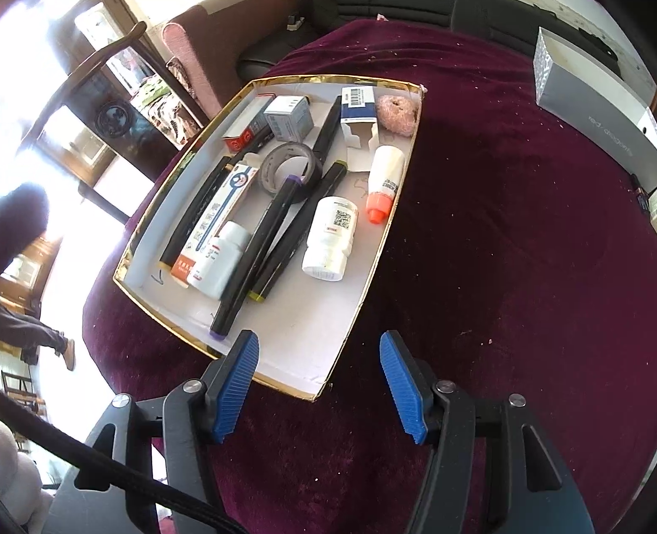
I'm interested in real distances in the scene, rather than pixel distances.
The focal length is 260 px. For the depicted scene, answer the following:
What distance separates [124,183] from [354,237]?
6.628 ft

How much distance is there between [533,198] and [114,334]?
0.445 m

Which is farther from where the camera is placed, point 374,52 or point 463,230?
point 374,52

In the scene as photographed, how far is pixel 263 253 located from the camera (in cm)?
18.9

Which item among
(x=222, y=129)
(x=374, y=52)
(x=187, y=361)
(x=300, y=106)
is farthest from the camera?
(x=374, y=52)

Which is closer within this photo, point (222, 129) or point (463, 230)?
point (463, 230)

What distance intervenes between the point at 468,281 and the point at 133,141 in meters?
0.689

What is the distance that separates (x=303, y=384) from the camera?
157 mm

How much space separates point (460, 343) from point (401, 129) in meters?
0.188

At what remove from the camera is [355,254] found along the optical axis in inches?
7.38

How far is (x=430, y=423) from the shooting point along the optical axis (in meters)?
0.064

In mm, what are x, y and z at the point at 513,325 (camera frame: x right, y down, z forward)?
(134, 41, 149)

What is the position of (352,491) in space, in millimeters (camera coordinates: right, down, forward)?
(18, 151, 125)

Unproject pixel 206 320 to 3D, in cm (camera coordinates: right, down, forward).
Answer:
(-9.7, 4.3, 18.8)

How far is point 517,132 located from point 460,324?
241mm

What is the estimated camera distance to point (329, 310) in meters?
0.176

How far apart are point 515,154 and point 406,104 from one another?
0.420ft

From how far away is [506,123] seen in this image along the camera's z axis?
0.715 ft

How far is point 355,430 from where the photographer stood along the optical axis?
14.3 cm

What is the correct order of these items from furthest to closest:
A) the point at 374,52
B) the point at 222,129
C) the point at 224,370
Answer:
the point at 374,52 → the point at 222,129 → the point at 224,370

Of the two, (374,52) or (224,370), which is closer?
(224,370)

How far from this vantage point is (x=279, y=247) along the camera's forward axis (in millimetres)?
192

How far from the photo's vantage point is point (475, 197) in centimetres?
19.1
